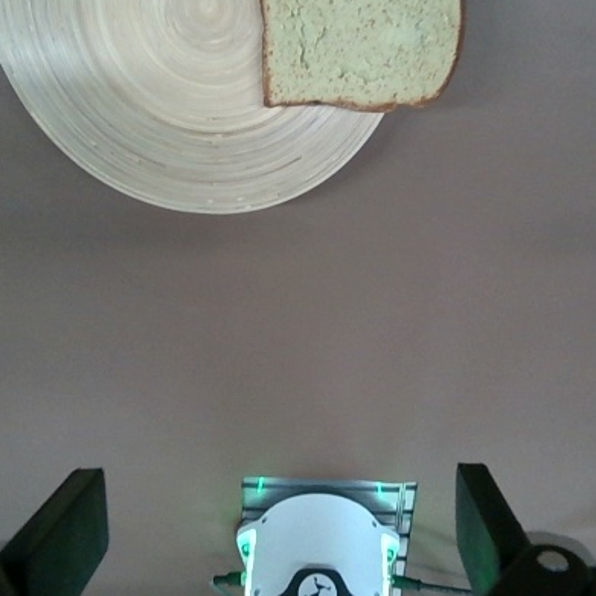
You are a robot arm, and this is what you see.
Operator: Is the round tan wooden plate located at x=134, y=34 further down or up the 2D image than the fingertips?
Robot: up
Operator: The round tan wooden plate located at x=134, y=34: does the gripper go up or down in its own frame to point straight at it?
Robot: up
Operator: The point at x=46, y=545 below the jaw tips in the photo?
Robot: yes
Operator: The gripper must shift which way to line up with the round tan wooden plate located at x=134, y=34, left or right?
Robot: left
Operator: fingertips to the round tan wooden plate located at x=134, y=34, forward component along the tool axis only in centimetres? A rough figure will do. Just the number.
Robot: 31
